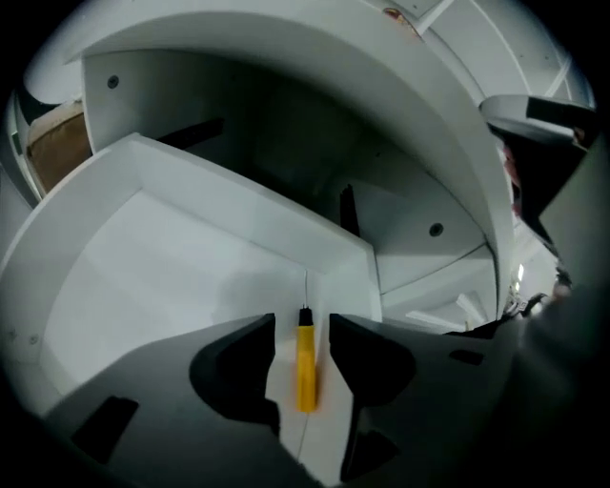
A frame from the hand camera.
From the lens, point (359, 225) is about 23.7 centimetres away.
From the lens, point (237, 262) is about 15.2 centimetres away.
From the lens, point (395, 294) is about 13.0 centimetres away.
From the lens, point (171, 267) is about 11.4 centimetres away.
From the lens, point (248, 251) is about 16.4 centimetres away.
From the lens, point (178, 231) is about 13.3 centimetres away.
